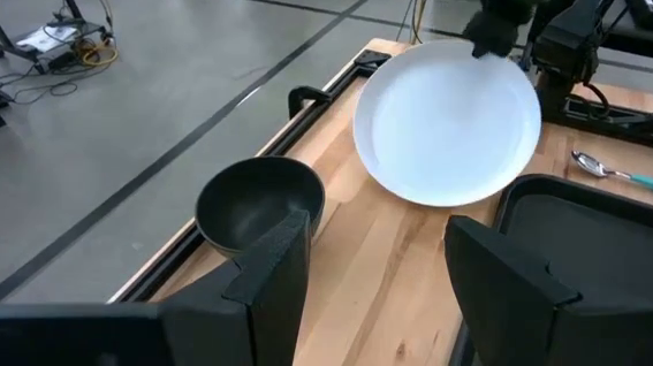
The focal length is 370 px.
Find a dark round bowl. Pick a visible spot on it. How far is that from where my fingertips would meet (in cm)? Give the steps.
Where the fingertips would meet: pixel (378, 227), depth ≈ 11.0 cm
Dark round bowl: pixel (267, 187), depth ≈ 49.4 cm
Forward = object depth - fingertip depth = 49.4 - 11.0 = 38.4 cm
Right of the fingertips ≈ -11.1 cm
Down from the fingertips ≈ 1.4 cm
Distance = √(forward² + right² + down²) = √(38.4² + (-11.1)² + 1.4²) = 40.0 cm
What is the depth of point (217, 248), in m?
0.396
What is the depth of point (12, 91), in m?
2.351
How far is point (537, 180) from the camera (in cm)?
52.2
